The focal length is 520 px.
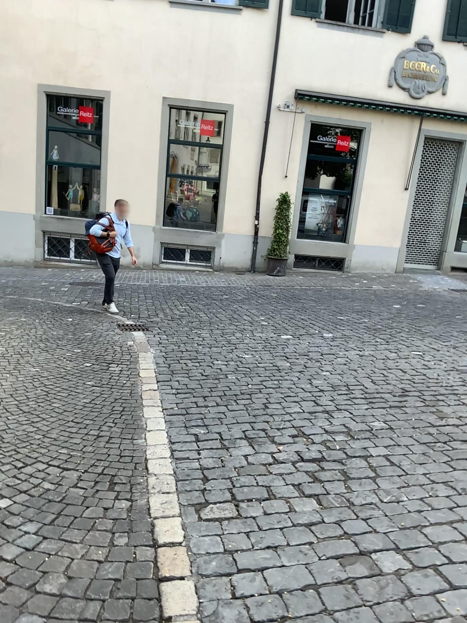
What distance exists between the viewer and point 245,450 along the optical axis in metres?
3.22

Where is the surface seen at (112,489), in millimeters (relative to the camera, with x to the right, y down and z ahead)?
(-630, 922, 2662)

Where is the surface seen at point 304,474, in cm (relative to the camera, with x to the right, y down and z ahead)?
(39, 93, 293)

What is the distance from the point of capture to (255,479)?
285 cm

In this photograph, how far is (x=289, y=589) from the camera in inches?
77.4

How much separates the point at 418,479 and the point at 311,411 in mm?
1149

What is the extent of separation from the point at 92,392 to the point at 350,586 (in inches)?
107

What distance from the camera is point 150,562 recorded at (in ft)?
6.88

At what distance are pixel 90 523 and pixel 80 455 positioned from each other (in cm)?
74

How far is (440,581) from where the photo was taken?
6.66 feet

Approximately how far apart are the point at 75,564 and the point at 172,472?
898 mm

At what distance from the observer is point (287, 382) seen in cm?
461

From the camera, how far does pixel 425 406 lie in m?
4.08

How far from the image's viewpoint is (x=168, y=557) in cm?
213

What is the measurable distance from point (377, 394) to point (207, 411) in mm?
1486

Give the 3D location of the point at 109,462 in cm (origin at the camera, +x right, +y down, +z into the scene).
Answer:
(-72, 87, 297)

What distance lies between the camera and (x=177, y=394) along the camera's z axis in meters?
4.22
